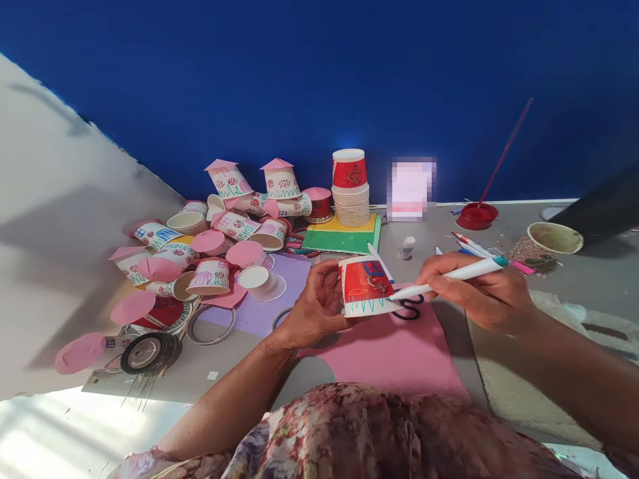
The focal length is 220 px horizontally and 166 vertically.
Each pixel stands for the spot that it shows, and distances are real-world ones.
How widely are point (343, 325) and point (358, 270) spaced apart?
0.09m

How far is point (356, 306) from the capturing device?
0.760 ft

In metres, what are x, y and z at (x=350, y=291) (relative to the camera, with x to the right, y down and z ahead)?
(0.035, 0.079, 0.244)

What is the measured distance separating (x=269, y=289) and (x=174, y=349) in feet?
0.62

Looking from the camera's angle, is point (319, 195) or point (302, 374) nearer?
point (302, 374)

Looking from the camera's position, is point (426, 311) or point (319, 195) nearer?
point (426, 311)

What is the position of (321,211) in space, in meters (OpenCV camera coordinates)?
(0.006, -0.080, 0.474)

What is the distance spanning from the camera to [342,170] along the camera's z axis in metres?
0.37

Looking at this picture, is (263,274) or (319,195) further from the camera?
(319,195)

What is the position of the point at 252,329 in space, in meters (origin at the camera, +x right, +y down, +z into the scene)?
(-0.115, 0.207, 0.377)

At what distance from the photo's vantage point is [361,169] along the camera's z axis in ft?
1.21

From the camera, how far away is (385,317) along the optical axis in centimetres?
34.7

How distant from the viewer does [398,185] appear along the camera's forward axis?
0.42m

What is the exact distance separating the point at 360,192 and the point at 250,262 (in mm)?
271

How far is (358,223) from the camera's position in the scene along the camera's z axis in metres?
0.46

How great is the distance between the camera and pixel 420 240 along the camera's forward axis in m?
0.44

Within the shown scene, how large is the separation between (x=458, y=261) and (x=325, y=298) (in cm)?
18.1

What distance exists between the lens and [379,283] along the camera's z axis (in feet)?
0.80

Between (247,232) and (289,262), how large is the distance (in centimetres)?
11.8

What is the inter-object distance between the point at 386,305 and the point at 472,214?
349 millimetres

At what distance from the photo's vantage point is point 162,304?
36.4cm
